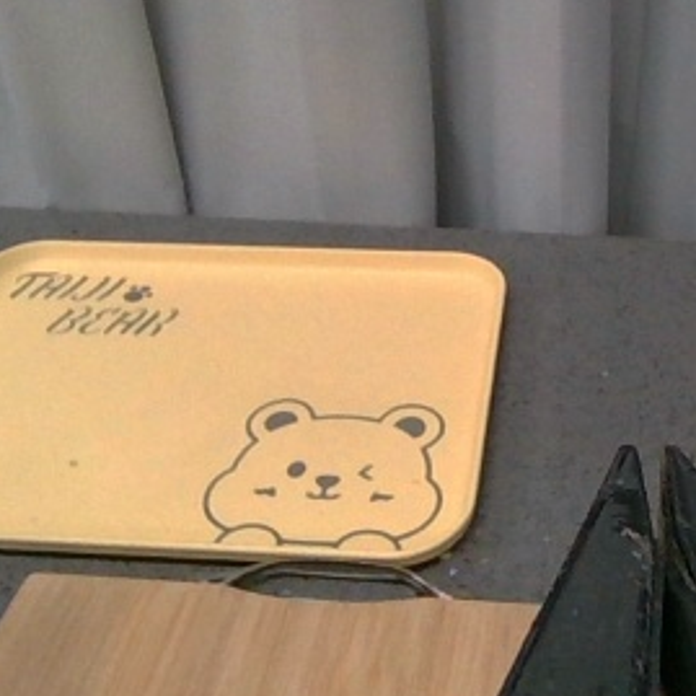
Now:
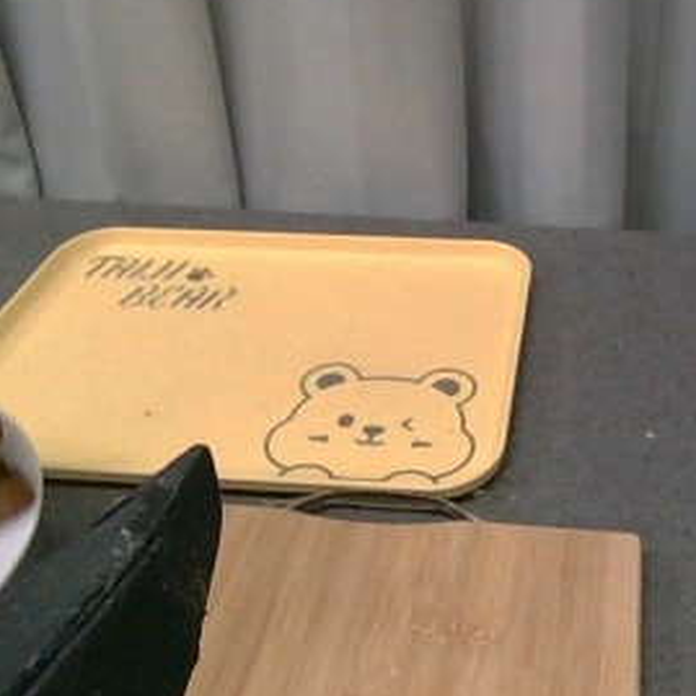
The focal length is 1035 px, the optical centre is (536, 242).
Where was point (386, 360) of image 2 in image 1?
[343, 396]
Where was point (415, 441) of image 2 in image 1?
[374, 493]
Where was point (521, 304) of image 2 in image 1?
[493, 326]
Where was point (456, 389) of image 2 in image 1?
[421, 429]
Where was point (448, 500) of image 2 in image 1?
[410, 569]
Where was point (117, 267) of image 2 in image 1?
[47, 286]
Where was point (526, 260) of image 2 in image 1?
[499, 274]
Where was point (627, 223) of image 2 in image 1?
[611, 228]
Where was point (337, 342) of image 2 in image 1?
[289, 374]
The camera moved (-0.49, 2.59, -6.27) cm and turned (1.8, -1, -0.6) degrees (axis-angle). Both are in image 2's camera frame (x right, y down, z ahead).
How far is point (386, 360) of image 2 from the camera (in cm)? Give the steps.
Match in image 1: (343, 396)
Lens distortion: small
Corrected for the turn = (343, 396) rotated by (-1.8, 1, 0.6) degrees = (359, 427)
Disparity in y = 427 - 360 = 67 px
Pixels from centre = 427 - 242 = 185 px
Depth = (focal length × move down - pixels from centre × move ahead) / disparity = (1035 × 2.59 - 185 × (-6.27)) / 67 = (2680.65 - (-1159.95)) / 67 = 3840.6 / 67 = 57.3 cm
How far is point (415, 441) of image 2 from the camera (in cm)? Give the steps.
Match in image 1: (374, 493)
Lens distortion: small
Corrected for the turn = (374, 493) rotated by (-1.8, 1, 0.6) degrees = (388, 525)
Disparity in y = 525 - 441 = 84 px
Pixels from centre = 525 - 242 = 283 px
Depth = (focal length × move down - pixels from centre × move ahead) / disparity = (1035 × 2.59 - 283 × (-6.27)) / 84 = (2680.65 - (-1774.41)) / 84 = 4455.06 / 84 = 53.0 cm
